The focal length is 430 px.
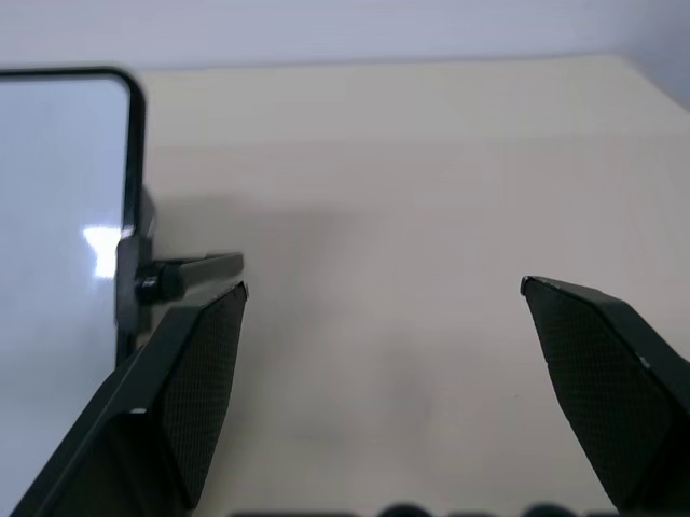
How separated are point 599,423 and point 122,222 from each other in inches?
5.71

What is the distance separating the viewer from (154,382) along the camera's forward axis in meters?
0.061

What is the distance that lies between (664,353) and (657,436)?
0.041 feet

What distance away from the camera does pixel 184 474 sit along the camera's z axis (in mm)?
66

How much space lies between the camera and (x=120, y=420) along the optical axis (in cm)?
5.8

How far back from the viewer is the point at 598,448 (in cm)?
7.3

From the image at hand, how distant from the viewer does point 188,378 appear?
6.8cm

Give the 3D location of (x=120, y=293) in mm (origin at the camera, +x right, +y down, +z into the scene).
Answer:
(-69, 11, 134)

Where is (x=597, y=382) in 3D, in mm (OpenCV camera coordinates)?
(45, 22, 74)

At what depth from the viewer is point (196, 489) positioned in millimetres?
70

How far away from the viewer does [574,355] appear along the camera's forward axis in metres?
0.081

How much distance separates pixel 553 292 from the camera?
0.088 metres

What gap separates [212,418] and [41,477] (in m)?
0.028

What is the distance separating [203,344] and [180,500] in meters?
0.025

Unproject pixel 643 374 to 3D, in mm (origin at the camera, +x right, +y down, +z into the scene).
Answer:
(46, 18, 63)

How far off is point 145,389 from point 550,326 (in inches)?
3.07

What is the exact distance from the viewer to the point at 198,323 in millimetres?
73
